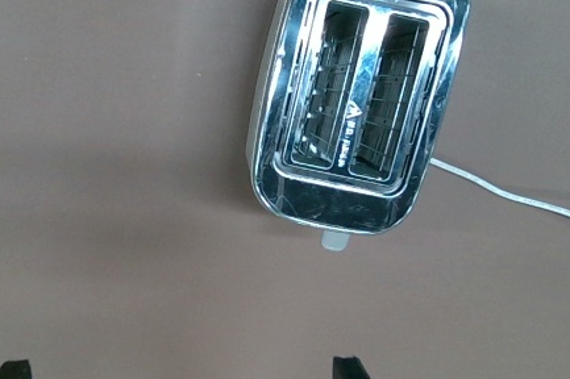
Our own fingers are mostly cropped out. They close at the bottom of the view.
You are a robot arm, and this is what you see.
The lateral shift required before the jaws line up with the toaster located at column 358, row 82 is 13.4 cm right.
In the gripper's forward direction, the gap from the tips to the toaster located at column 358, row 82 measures 28.2 cm.
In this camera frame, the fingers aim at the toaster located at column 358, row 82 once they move up.
